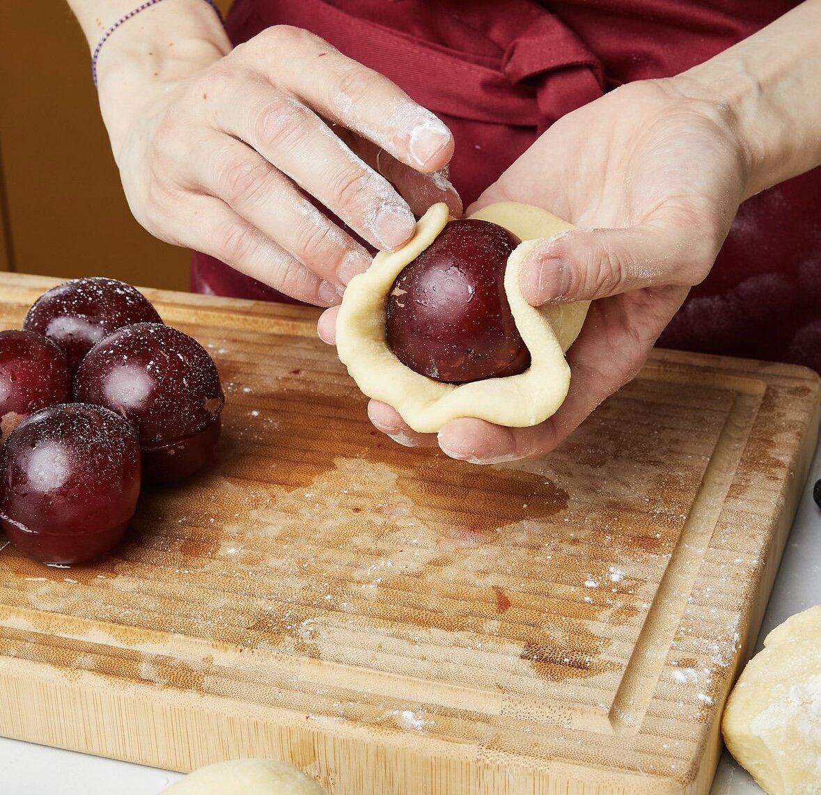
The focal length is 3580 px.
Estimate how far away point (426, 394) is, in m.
1.16
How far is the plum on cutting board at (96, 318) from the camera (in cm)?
121.8
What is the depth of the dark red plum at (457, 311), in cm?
114.9
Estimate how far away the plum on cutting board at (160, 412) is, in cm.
118.0
